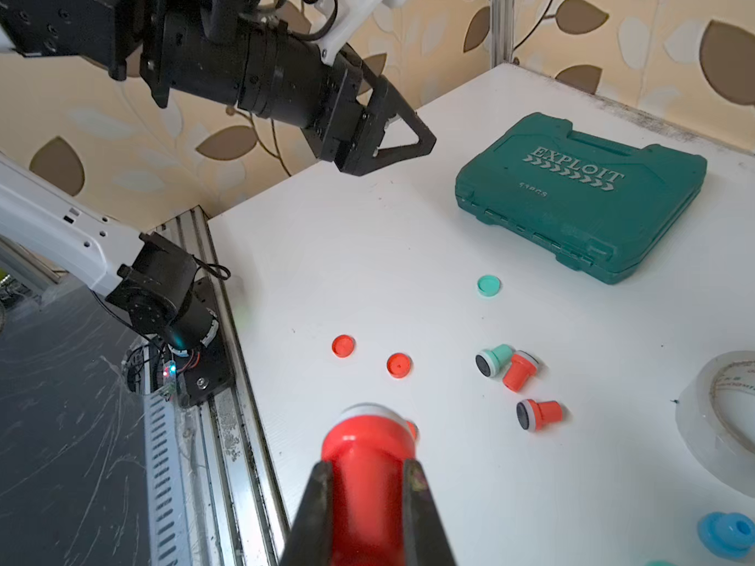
Q1. Break down the path from the hand to the red stamp located at (367, 440) into its three gripper-frame parts.
A1. left: 0.0in, up: 0.3in, forward: 0.3in

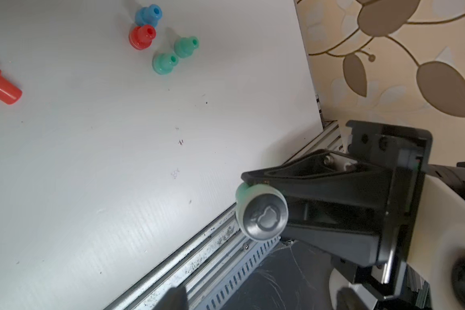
Q2. Break down the path from the hand to the stamp located at (261, 215) into its three gripper-frame parts.
A2. left: 0.0in, up: 0.0in, forward: 1.7in

